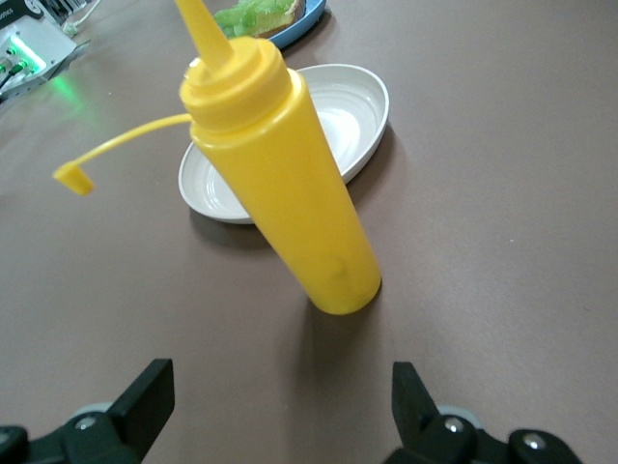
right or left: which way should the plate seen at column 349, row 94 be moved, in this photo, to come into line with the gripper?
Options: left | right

left

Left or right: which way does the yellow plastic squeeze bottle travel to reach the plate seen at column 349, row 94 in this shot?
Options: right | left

right

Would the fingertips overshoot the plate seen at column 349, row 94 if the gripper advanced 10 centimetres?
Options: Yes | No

No

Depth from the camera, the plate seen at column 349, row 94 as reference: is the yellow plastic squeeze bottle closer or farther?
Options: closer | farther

closer

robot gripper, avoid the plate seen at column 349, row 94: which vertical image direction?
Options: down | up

down

